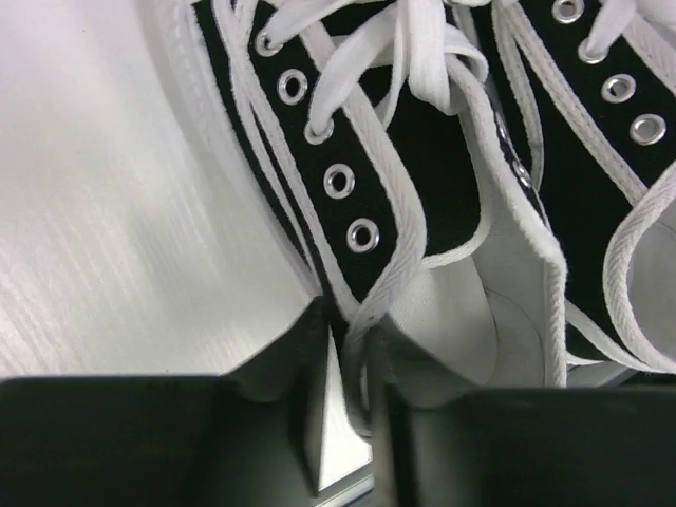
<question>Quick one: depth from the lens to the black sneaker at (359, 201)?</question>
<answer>Roughly 11.1 centimetres.</answer>
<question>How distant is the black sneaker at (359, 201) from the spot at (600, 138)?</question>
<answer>Roughly 8.0 centimetres.</answer>
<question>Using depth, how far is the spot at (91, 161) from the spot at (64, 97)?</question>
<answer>Roughly 2.3 centimetres.</answer>
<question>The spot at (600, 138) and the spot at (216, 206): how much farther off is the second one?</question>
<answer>Roughly 4.1 centimetres.</answer>
